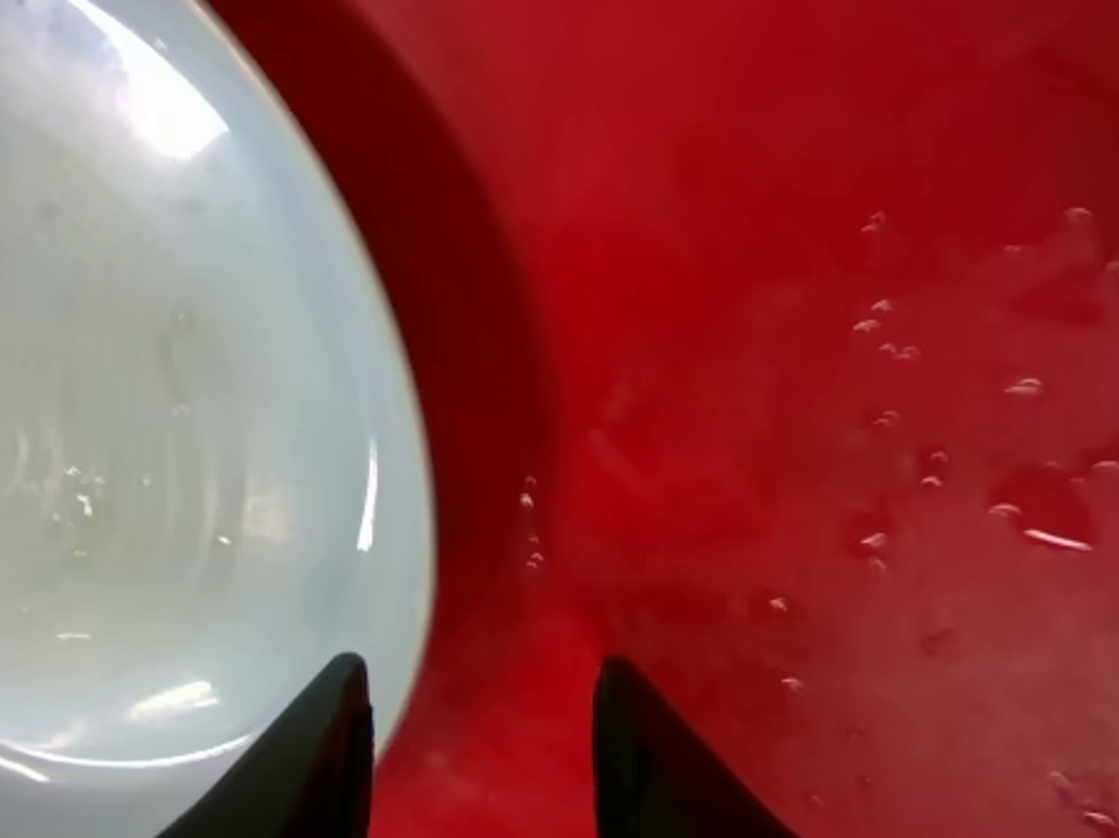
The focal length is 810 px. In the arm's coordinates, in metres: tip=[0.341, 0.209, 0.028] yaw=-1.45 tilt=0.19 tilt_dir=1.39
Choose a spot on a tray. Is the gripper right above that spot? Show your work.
Tray: pixel (884, 326)
Where the gripper would land: (520, 541)
Error right in the picture ~ 0.046 m
Error up in the picture ~ 0.038 m
Picture right, in the arm's axes = (cos(yaw), sin(yaw)) = (cos(-1.45), sin(-1.45)) = (0.121, -0.993)
Picture up, in the arm's axes = (-sin(yaw), cos(yaw)) = (0.993, 0.121)
Move = error right * picture right + error up * picture up = 0.046 * (0.121, -0.993) + 0.038 * (0.993, 0.121) = (0.043, -0.041) m
Target = tip + move = (0.341, 0.209) + (0.043, -0.041) = (0.384, 0.168) m
Length of the move = sqrt(0.043**2 + (-0.041)**2) = 0.059 m
Lined up (within 0.02 m)? 0.059 >= 0.02, so no
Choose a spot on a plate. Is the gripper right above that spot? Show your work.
Plate: pixel (18, 378)
Where the gripper would land: (520, 541)
Error right in the picture ~ -0.084 m
Error up in the picture ~ 0.021 m
Picture right, in the arm's axes = (cos(yaw), sin(yaw)) = (cos(-1.45), sin(-1.45)) = (0.121, -0.993)
Picture up, in the arm's axes = (-sin(yaw), cos(yaw)) = (0.993, 0.121)
Move = error right * picture right + error up * picture up = -0.084 * (0.121, -0.993) + 0.021 * (0.993, 0.121) = (0.011, 0.086) m
Target = tip + move = (0.341, 0.209) + (0.011, 0.086) = (0.352, 0.295) m
Length of the move = sqrt(0.011**2 + 0.086**2) = 0.087 m
Lined up (within 0.02 m)? 0.087 >= 0.02, so no
